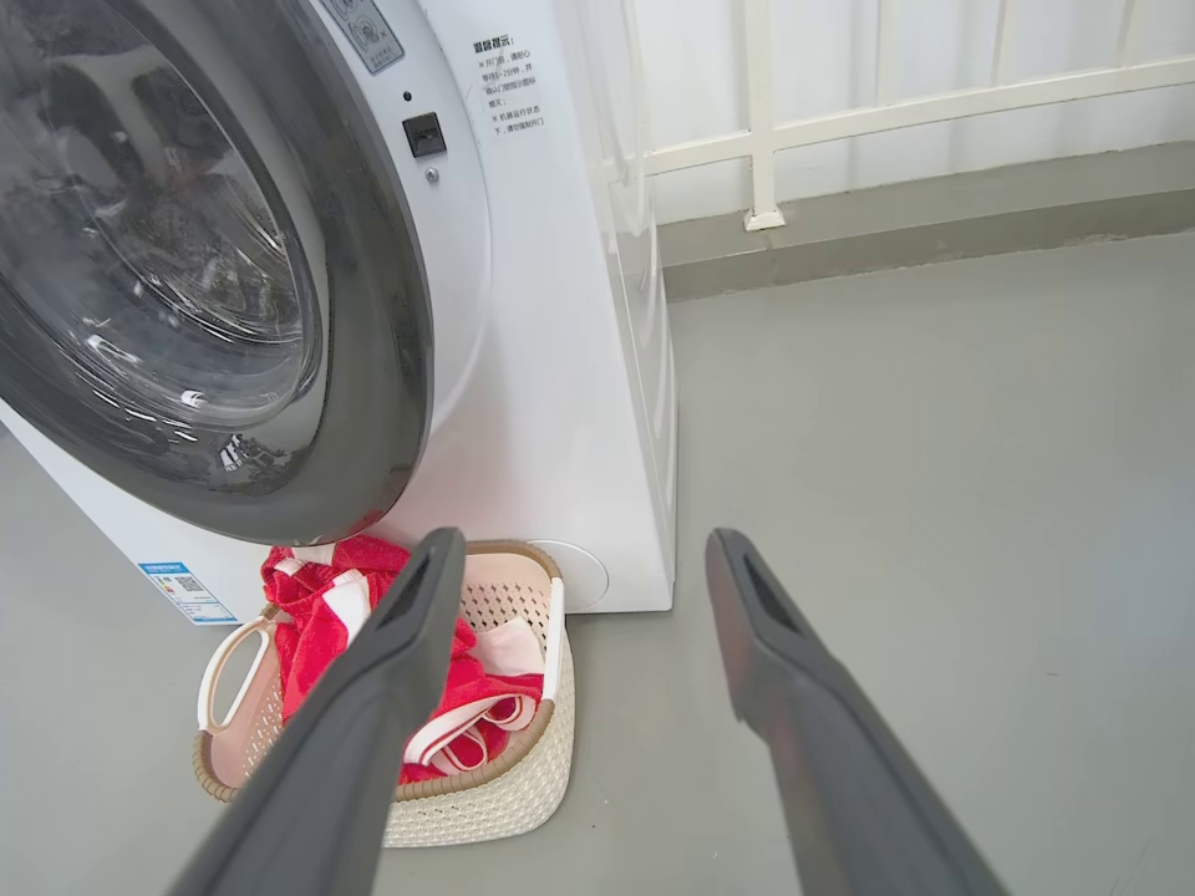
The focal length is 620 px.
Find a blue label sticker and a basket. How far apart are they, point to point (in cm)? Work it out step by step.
Blue label sticker: pixel (171, 576), depth ≈ 68.3 cm
Basket: pixel (486, 804), depth ≈ 40.0 cm
Difference in the image plane ≈ 40.0 cm
Depth difference = 68.3 - 40.0 = 28.3 cm
Straight-line distance = sqrt(difference in the image plane^2 + depth difference^2) = sqrt(40.0^2 + 28.3^2) = 49.0 cm
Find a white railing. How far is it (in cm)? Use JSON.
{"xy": [873, 116], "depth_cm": 104.3}
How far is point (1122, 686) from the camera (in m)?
0.45
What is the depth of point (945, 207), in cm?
104.3
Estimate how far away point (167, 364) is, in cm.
50.4
